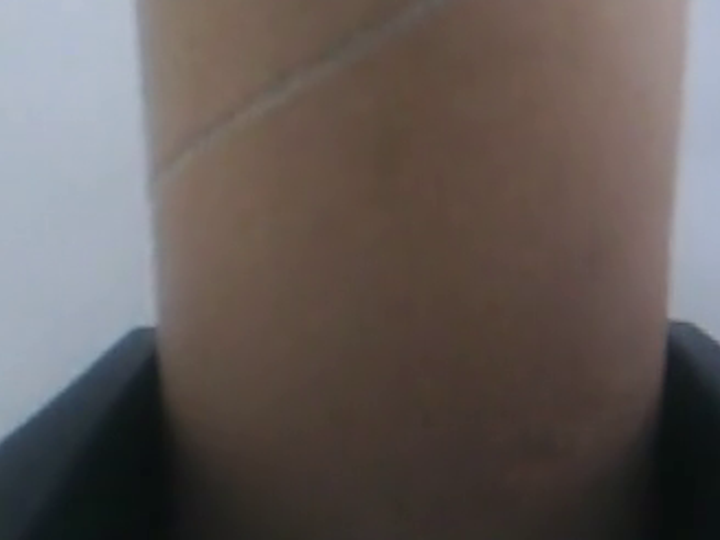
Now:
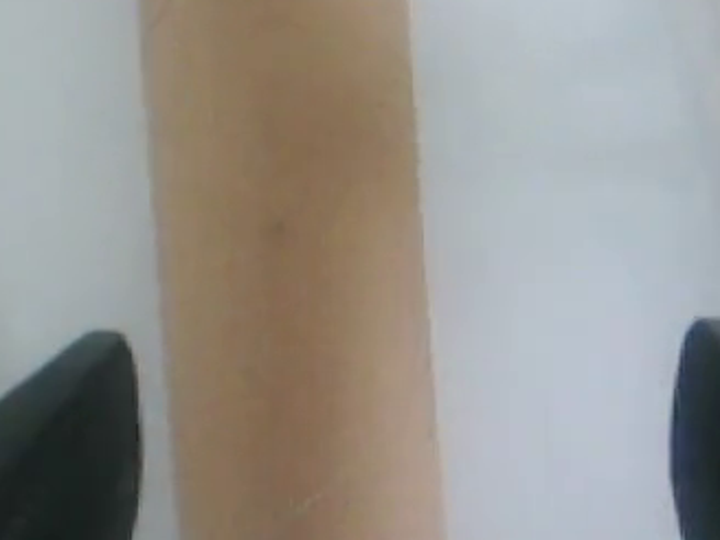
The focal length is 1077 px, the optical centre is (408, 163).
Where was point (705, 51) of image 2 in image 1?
out of view
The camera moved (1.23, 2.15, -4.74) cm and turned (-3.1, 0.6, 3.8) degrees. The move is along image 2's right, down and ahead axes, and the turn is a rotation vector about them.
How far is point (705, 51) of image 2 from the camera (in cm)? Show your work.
Match in image 1: out of view, so can't triangulate
Estimated depth ≈ 25.0 cm
